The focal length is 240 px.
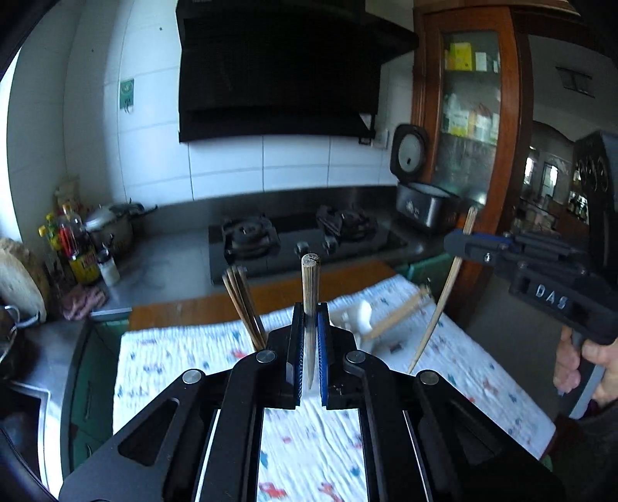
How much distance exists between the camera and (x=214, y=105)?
2.367 ft

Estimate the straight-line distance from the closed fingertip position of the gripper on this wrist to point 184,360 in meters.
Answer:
0.417

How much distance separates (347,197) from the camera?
4.014ft

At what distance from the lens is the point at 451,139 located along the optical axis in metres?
1.021

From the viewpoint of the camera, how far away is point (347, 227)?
95.4cm

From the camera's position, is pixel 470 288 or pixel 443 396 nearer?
pixel 443 396

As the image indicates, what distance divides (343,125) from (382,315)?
0.860 m

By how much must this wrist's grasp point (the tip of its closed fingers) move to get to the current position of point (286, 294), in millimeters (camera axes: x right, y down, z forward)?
(-67, 84, 486)

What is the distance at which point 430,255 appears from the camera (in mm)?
897

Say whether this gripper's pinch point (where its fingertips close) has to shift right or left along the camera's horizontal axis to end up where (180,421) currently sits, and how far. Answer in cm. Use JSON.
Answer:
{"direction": "left", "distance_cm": 3.6}

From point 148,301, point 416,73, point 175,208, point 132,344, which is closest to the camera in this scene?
point 132,344

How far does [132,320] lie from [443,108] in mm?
1611

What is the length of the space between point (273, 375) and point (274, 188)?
1070 mm

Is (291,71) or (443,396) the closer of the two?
(443,396)

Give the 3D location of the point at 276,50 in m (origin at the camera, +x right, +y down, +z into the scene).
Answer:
(-0.138, -0.784, 0.683)

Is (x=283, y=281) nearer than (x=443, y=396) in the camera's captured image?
No

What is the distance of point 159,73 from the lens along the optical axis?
614mm

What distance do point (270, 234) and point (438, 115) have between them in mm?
1081

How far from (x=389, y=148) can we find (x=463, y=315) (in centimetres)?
106.3

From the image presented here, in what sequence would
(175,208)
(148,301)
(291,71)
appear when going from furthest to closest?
(175,208), (291,71), (148,301)

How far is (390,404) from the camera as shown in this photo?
0.181 feet

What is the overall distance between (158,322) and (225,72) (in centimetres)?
86.4

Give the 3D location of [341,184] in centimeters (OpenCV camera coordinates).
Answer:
(15.5, -34.2, 120.5)

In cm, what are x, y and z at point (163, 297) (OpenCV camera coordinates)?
(-42.0, 13.5, 57.0)

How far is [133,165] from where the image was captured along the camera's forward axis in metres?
0.756

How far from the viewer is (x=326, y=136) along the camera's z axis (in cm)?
104.7

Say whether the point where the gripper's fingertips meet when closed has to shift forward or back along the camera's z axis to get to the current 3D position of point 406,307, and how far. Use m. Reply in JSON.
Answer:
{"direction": "forward", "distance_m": 0.168}
